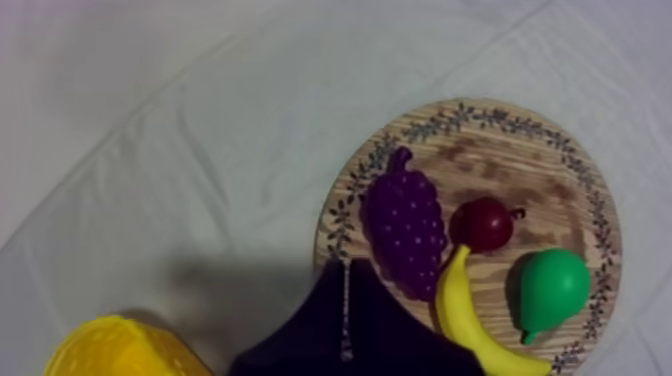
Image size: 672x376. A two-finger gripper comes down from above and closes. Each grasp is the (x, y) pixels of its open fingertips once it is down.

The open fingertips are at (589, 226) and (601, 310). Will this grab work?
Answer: No

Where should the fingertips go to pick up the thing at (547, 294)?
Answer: [[540, 244], [555, 332]]

